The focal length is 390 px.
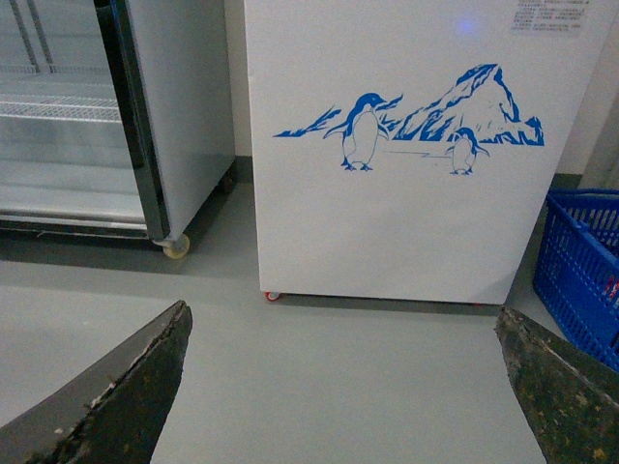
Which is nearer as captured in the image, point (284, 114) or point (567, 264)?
point (284, 114)

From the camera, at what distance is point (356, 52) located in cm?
54.6

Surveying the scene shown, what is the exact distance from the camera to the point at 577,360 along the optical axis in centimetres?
7.7

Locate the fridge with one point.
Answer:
[416, 222]

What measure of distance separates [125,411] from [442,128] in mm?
604

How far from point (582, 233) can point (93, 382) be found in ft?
2.667

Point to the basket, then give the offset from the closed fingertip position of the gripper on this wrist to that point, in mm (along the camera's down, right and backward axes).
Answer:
(580, 280), offset (58, 488, -599)

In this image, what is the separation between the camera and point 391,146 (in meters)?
0.611

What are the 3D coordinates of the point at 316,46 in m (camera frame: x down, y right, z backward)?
(-0.271, 0.010, -0.546)

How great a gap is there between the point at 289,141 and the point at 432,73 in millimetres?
234

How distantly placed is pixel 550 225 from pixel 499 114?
1.134 feet

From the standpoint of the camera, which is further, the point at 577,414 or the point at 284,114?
the point at 284,114

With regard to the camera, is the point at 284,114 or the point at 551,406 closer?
the point at 551,406

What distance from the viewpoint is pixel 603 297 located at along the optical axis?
650 millimetres

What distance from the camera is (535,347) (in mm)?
84

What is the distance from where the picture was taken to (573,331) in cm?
72.1

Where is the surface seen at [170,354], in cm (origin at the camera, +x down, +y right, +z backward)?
(2.6, -3.1, -8.7)

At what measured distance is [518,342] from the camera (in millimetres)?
90

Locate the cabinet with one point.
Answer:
(185, 97)

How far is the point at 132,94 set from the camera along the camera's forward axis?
650mm
